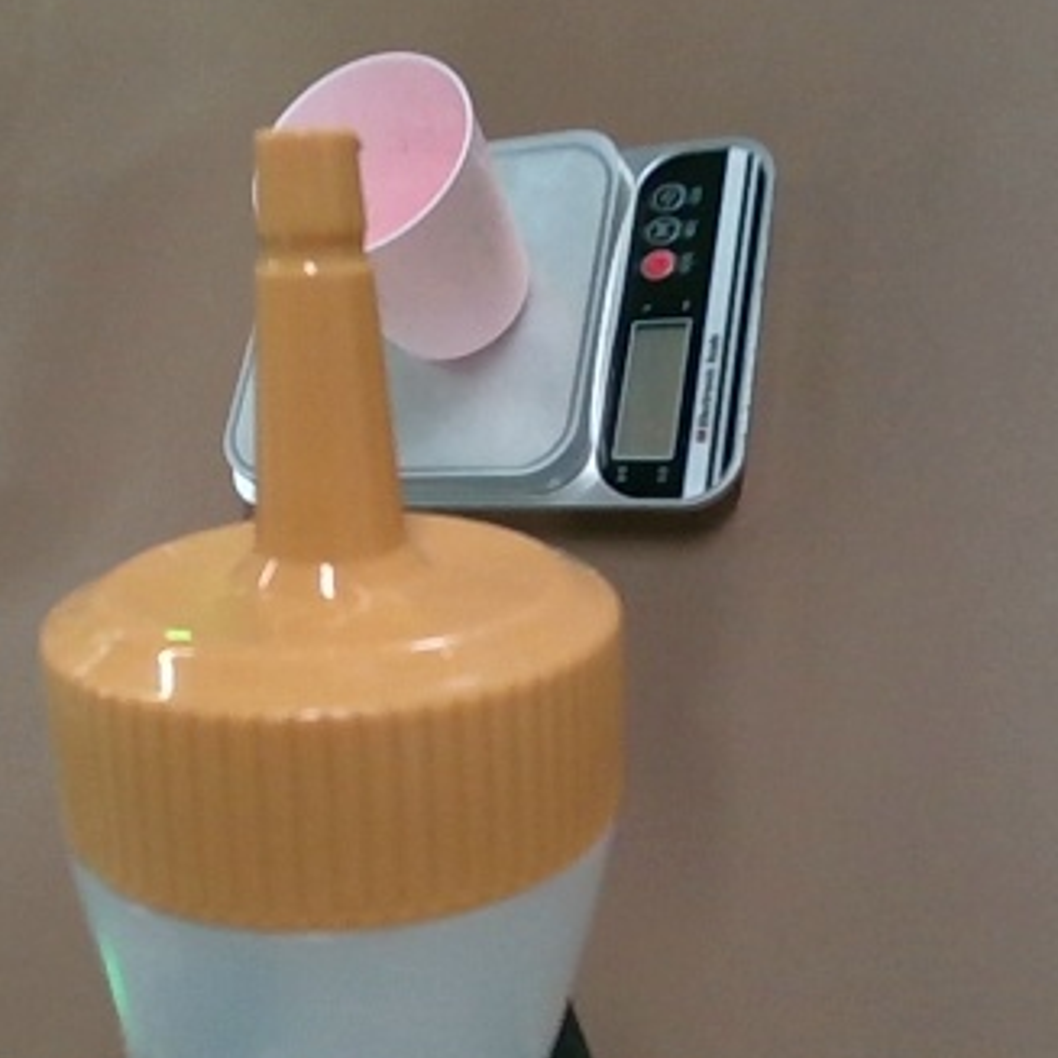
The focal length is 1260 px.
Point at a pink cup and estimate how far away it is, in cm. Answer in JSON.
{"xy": [444, 244], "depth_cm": 39.0}
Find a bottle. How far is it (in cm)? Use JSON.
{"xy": [338, 710], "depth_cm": 8.6}
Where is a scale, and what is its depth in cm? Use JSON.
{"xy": [609, 402], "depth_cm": 44.2}
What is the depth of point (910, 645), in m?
0.393
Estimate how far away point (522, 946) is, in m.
0.099
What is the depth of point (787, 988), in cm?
37.4
